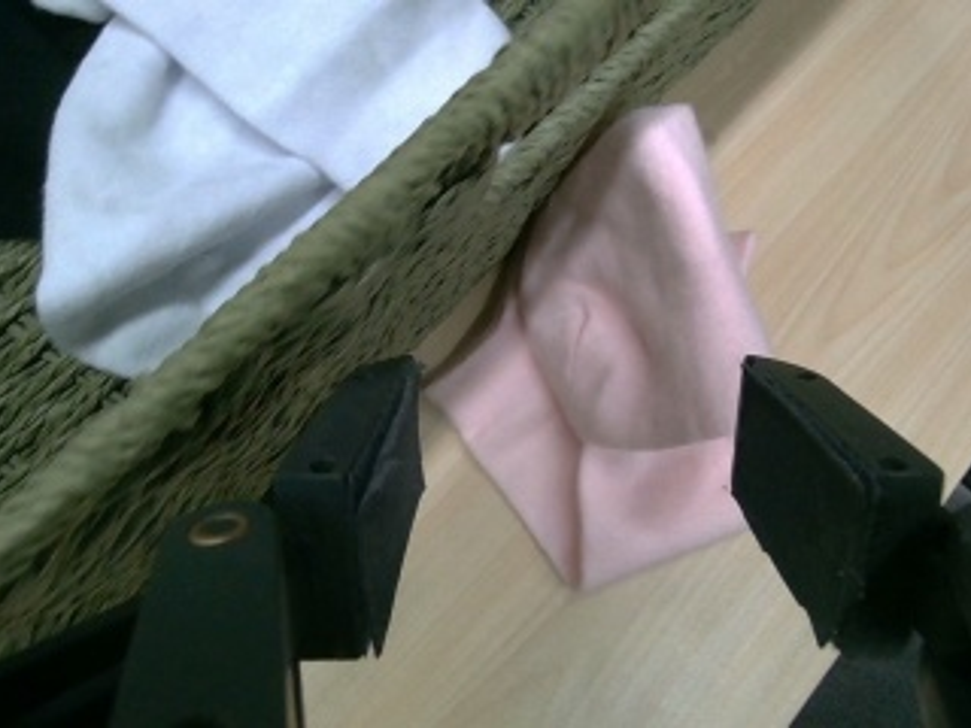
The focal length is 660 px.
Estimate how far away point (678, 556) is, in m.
0.208
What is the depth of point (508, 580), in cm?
20.0
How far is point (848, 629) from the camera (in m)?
0.075
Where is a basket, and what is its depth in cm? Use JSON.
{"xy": [31, 483], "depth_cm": 7.4}
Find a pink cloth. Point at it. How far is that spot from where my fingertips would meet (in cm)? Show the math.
Where the fingertips would meet: pixel (572, 408), depth ≈ 11.4 cm
Pink cloth: pixel (590, 401), depth ≈ 18.5 cm
Forward = object depth - fingertip depth = 18.5 - 11.4 = 7.1 cm
Right of the fingertips ≈ 1.1 cm
Down from the fingertips ≈ 0.3 cm
Straight-line distance = √(forward² + right² + down²) = √(7.1² + 1.1² + 0.3²) = 7.2 cm
